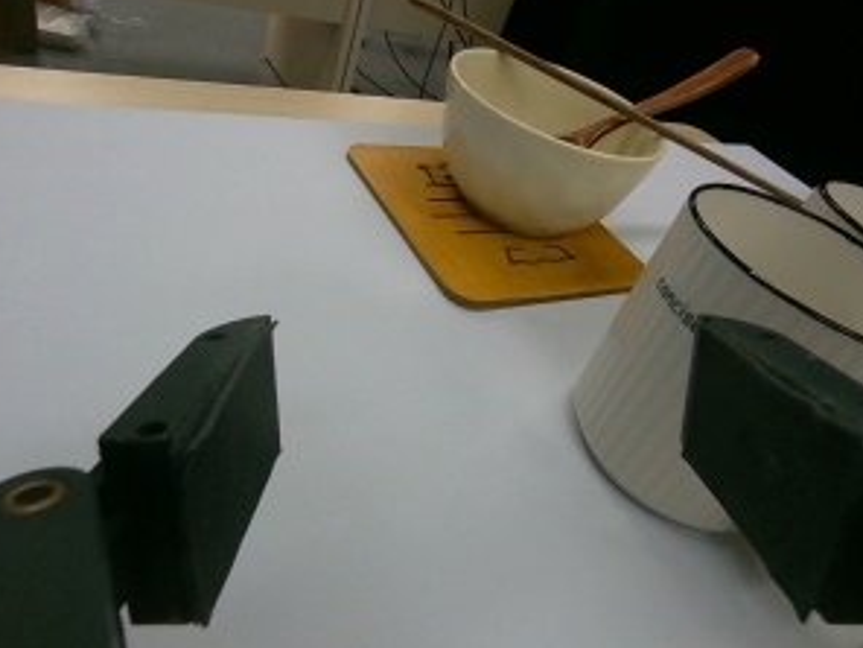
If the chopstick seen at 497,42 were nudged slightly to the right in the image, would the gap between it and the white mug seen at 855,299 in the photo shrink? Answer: Yes
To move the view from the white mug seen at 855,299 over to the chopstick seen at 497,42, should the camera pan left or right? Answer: Left
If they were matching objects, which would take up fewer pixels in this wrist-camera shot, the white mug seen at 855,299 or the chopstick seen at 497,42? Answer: The chopstick
